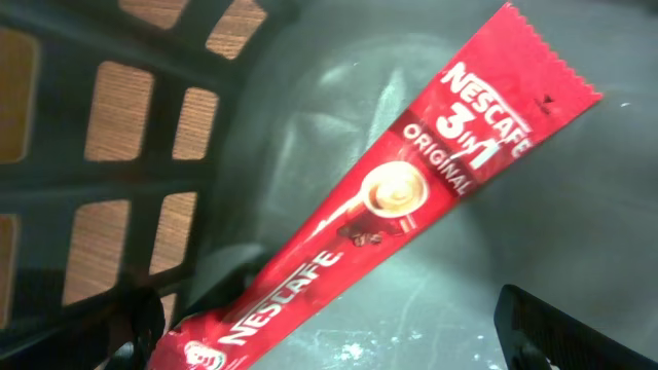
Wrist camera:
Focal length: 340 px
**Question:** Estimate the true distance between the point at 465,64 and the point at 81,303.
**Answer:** 125 millimeters

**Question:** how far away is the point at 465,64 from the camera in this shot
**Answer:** 101 millimeters

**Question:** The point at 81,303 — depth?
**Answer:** 84 millimeters

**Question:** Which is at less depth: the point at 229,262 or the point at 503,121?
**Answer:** the point at 503,121

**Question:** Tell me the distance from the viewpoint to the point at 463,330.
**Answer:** 119 millimeters

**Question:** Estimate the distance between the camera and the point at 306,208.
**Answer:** 131 millimeters

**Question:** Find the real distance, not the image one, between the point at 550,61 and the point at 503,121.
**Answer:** 23 millimeters

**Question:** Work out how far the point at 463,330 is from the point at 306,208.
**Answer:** 72 millimeters

